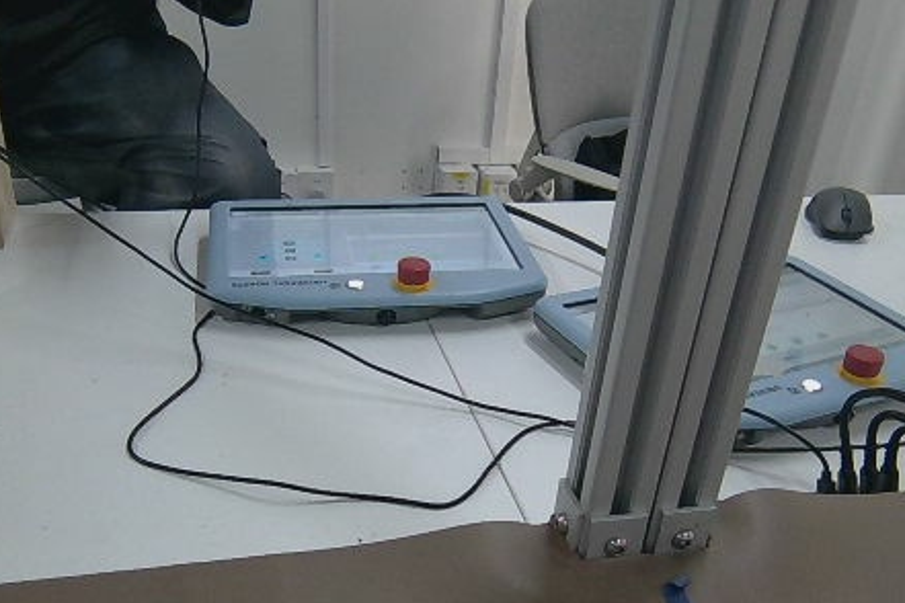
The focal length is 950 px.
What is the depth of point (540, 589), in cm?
40.6
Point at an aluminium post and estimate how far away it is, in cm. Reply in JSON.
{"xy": [670, 240], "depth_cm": 35.1}
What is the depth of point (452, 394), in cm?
73.6
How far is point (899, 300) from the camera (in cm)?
93.3
